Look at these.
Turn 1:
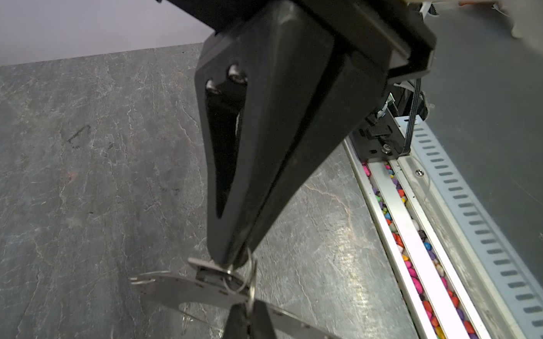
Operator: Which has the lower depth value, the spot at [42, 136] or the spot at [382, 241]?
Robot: the spot at [382, 241]
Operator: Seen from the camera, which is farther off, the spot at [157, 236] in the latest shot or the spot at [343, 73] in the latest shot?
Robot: the spot at [157, 236] in the latest shot
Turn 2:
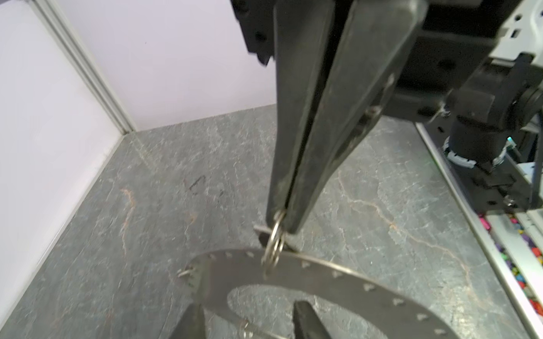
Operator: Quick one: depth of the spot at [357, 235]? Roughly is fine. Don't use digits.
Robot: thirty-eight centimetres
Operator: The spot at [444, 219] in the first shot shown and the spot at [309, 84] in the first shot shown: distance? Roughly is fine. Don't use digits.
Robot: thirty-four centimetres
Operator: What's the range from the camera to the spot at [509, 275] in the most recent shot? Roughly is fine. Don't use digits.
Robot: thirty-two centimetres
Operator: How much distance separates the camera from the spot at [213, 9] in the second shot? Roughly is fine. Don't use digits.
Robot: fifty-seven centimetres
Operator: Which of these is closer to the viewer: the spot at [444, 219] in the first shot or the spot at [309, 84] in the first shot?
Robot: the spot at [309, 84] in the first shot
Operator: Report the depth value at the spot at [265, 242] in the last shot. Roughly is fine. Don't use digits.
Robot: ten centimetres
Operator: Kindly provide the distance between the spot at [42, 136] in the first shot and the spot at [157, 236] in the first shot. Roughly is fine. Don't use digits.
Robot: twenty-nine centimetres
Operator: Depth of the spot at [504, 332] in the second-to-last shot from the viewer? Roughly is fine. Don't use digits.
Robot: twenty-seven centimetres
